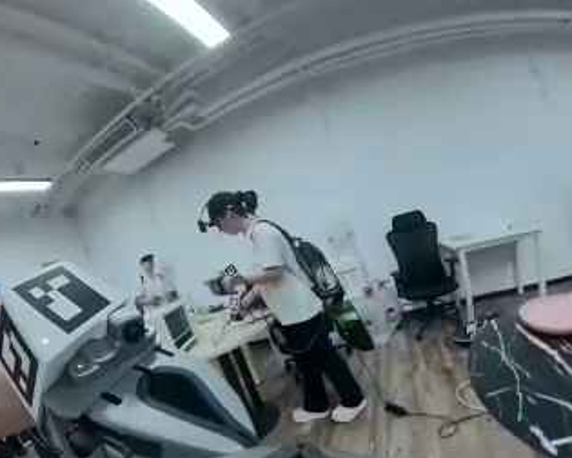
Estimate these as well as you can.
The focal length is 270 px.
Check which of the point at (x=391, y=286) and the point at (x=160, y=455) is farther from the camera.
the point at (x=391, y=286)
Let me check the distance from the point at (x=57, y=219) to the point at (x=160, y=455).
~18 ft
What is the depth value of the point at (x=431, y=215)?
~9 ft
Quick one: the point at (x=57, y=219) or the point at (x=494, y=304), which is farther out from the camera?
the point at (x=57, y=219)
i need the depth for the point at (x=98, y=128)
~11 ft
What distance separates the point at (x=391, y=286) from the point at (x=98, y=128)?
~13 ft
